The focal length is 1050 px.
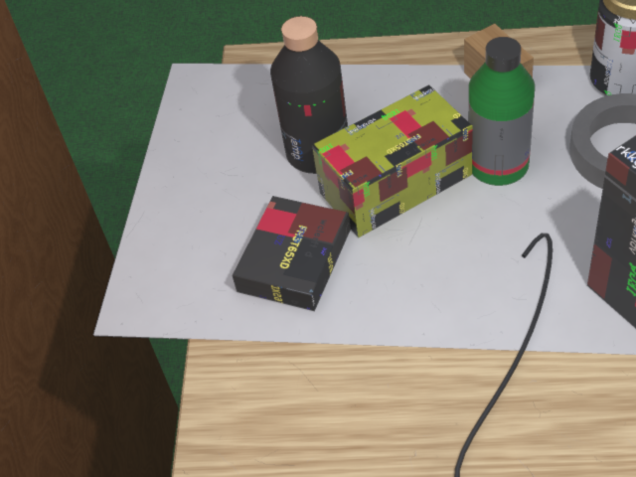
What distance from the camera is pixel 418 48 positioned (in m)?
1.104

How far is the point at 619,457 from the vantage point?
795 mm

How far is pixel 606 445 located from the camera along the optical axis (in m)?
0.803

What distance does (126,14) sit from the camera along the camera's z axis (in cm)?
246.1

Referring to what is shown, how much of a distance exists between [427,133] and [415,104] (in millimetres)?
38

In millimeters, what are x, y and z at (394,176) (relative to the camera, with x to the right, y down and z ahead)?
(67, -55, 920)

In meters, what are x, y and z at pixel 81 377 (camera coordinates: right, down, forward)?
(-0.290, 0.170, 1.305)

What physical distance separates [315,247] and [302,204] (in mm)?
52

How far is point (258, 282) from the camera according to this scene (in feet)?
2.966

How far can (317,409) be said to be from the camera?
2.788ft

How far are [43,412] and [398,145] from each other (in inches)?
20.61

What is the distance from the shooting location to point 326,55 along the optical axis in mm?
927

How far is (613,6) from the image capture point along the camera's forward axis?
3.111 ft

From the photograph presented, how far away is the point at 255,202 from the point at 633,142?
0.371 meters

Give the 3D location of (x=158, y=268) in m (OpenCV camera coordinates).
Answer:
(-0.144, 0.027, 0.957)

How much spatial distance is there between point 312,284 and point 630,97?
36.3 centimetres

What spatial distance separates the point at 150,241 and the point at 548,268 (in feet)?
1.188

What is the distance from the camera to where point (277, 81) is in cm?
93.4
